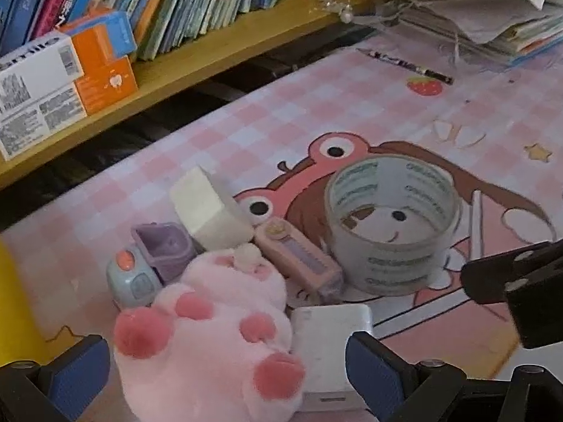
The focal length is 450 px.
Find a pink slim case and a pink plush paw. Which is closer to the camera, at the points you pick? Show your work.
Pink slim case: pixel (297, 257), depth ≈ 27.4 cm
Pink plush paw: pixel (213, 358), depth ≈ 18.1 cm
Compare the depths: 18.1 < 27.4
Closer: pink plush paw
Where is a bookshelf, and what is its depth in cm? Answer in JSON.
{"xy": [168, 73], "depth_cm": 43.1}
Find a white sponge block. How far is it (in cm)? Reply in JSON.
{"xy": [209, 207], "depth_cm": 27.6}
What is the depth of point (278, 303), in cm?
21.3
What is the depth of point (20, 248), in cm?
35.0
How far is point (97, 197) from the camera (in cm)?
37.7
